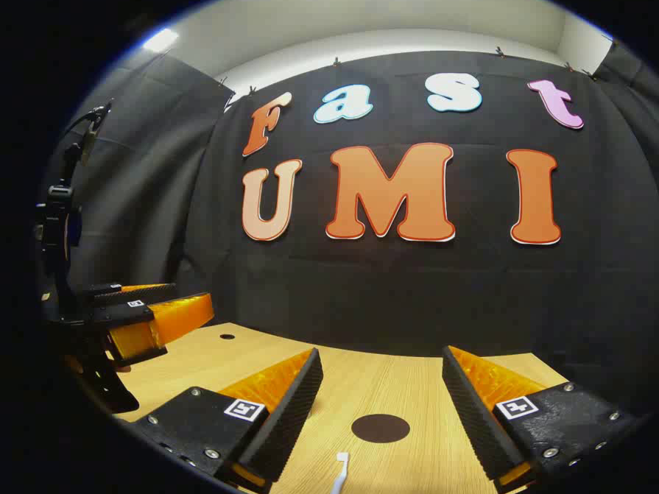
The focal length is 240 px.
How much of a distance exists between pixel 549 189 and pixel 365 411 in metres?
0.724

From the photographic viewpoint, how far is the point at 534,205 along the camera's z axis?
0.422 m

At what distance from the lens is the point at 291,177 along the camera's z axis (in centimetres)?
78.8

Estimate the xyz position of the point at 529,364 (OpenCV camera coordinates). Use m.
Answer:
(0.470, 0.342, 0.354)

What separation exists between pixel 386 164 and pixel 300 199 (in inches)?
11.93

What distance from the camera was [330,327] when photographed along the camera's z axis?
2.275 feet

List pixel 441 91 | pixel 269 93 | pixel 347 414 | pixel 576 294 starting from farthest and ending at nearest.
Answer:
1. pixel 269 93
2. pixel 441 91
3. pixel 576 294
4. pixel 347 414

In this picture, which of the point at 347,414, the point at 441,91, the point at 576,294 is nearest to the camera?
the point at 347,414

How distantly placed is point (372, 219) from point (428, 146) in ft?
0.942

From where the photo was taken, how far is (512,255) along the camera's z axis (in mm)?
456

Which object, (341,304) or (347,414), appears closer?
(347,414)

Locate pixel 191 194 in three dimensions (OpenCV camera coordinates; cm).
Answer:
(-74.0, -30.0, 105.3)

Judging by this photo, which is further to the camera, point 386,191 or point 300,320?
point 300,320

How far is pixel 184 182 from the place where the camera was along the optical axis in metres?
0.997

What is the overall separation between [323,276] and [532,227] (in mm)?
612

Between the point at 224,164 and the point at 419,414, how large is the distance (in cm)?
123.3

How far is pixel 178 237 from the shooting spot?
1009mm

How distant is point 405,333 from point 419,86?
0.898 metres

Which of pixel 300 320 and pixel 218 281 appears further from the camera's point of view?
pixel 218 281

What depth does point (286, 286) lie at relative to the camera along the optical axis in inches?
30.64

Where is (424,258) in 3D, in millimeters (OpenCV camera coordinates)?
(241, 32, 567)

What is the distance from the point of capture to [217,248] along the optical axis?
0.965 meters

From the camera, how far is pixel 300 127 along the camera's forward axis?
2.613ft
